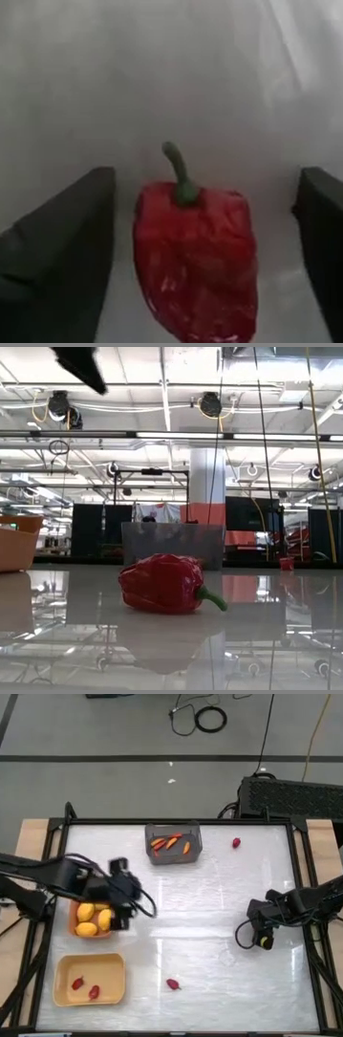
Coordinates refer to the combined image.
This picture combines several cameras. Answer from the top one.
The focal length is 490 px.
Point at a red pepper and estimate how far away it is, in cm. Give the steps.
Position in the image: (195, 266)
Edge pixels: (133, 248), (255, 248)
Size in the image = 255 − 133 = 122 px
Actual size ≈ 2.4 cm
Distance = focal length × actual size ÷ size in the image = 490 × 2.4 ÷ 122 = 9.6 cm
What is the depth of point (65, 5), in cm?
10.1
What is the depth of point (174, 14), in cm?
10.1
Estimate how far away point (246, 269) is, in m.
0.10
